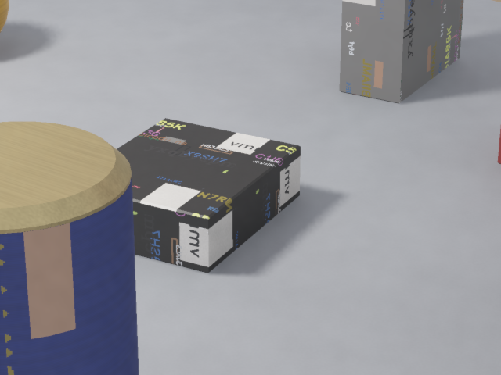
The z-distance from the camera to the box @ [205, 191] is fifty-eight centimetres.
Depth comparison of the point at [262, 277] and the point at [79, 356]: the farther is the point at [262, 277].
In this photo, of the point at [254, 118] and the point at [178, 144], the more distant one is the point at [254, 118].
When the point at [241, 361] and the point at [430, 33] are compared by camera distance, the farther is the point at [430, 33].
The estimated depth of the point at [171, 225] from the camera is fifty-six centimetres.
